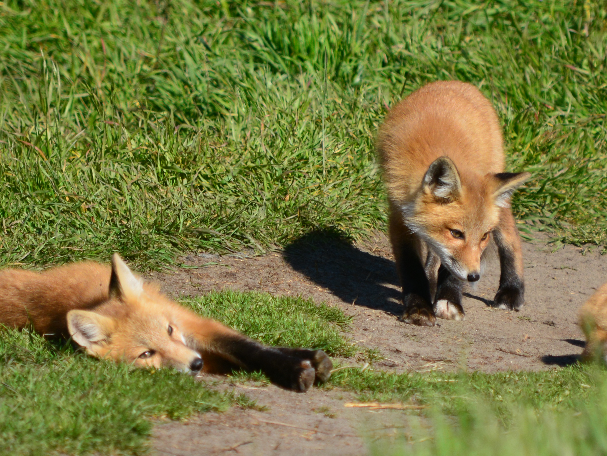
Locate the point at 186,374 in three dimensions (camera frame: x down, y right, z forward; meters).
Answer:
(0.63, -0.50, 9.25)

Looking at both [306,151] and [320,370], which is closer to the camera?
[320,370]

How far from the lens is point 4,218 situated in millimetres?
12767

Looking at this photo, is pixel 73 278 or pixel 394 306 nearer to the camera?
pixel 73 278

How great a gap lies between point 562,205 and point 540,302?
2671 mm

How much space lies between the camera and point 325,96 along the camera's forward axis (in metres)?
16.7

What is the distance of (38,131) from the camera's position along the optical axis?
569 inches

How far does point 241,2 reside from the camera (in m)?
19.1

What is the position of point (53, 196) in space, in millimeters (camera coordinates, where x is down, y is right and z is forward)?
(-192, -1542, 13354)

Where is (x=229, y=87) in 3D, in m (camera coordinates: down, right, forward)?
(-1.08, -0.57, 16.79)

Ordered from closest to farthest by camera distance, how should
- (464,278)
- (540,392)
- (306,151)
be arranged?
(540,392)
(464,278)
(306,151)

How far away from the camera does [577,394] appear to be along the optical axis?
9.04 metres

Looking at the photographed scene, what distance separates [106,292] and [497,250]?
4.34m

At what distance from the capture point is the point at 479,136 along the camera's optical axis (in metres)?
13.7

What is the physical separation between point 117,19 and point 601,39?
415cm

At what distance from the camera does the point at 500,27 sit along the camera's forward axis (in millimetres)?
19208

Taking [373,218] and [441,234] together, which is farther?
[373,218]

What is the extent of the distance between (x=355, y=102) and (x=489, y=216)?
4362 mm

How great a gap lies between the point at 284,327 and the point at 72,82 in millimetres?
6195

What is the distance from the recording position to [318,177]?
15.0 meters

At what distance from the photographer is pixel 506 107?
17269mm

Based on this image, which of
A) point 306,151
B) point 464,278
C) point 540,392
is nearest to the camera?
point 540,392

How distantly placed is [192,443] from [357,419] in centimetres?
106
